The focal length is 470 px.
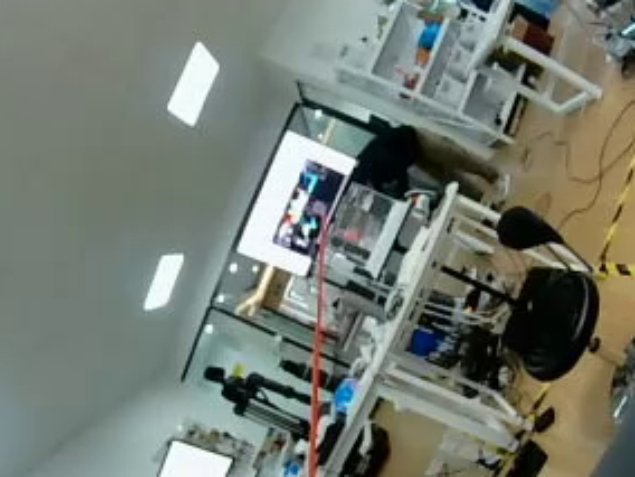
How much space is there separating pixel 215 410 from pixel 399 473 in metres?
3.070

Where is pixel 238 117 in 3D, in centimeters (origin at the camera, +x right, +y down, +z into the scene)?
(-80.7, -126.0, 472.7)

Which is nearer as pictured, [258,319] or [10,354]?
[10,354]

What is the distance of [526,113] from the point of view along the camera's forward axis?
3839 millimetres

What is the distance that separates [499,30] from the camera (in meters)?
2.393

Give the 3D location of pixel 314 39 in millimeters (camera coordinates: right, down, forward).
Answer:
(-29, -2035, 4507)

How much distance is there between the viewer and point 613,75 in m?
2.247

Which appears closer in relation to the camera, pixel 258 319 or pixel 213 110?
pixel 213 110

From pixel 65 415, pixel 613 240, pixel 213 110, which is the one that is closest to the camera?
pixel 613 240

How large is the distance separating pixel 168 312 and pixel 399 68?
3601 millimetres

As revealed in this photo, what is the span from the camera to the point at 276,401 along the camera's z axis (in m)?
4.299

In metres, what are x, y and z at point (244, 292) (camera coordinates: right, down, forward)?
(-0.871, 0.634, 5.583)

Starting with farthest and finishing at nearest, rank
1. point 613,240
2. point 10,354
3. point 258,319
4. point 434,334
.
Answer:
point 258,319, point 434,334, point 10,354, point 613,240

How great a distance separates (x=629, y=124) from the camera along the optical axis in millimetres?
1907

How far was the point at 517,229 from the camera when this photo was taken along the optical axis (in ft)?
3.904

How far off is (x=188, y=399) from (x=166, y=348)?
2.329 ft

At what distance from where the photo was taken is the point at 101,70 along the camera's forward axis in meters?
2.336

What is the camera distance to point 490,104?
13.932ft

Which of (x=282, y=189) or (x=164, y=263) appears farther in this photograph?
(x=164, y=263)

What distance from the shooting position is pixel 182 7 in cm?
278.5

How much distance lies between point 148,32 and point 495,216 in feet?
7.381

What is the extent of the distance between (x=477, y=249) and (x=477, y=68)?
1.538 m

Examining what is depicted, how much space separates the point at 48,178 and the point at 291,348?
3.869 metres
